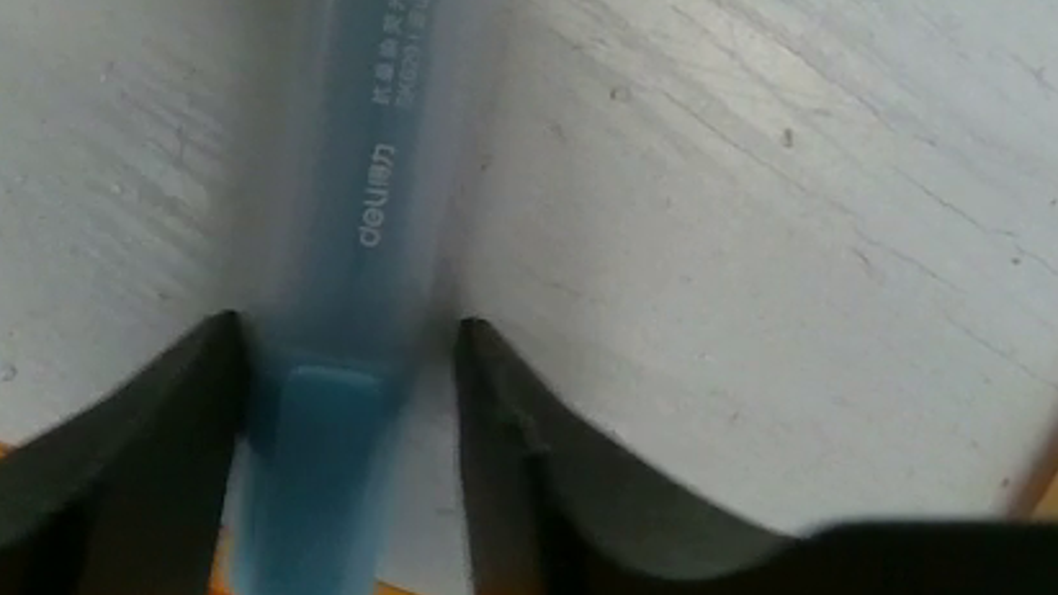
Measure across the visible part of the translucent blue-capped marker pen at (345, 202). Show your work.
Actual size ≈ 2.4 cm
Edges: (274, 193), (445, 216)
Apparent size = √((445 − 274)² + (216 − 193)²) = 173 px
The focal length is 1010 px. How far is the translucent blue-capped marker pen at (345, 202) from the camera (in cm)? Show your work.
Distance from the camera = focal length × actual size ÷ apparent size = 1010 × 2.4 ÷ 173 = 14.0 cm
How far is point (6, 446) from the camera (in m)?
0.159
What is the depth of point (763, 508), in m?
0.158
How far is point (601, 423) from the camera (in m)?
0.154
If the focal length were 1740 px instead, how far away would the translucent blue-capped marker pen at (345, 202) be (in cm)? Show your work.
Distance from the camera = focal length × actual size ÷ apparent size = 1740 × 2.4 ÷ 173 = 24.1 cm
